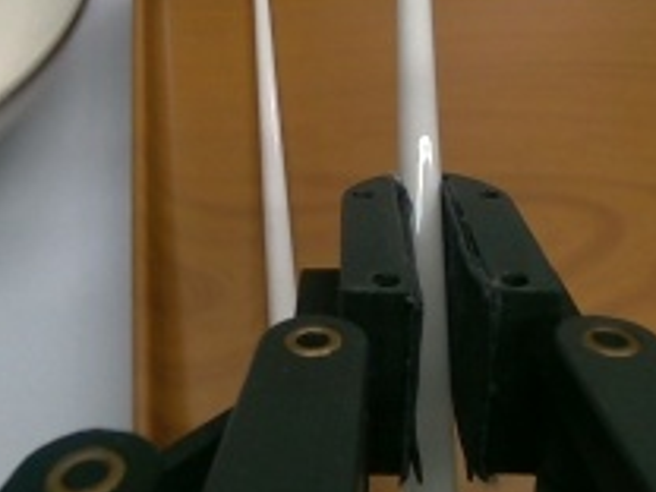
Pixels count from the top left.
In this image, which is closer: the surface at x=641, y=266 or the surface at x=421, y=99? the surface at x=421, y=99
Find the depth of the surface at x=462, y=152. 18.5 centimeters
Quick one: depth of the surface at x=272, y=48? 19.4 centimeters
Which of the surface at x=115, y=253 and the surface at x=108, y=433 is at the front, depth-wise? the surface at x=108, y=433
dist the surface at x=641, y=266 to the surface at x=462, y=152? 5.4 centimeters
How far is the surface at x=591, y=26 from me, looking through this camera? 22.8 centimeters
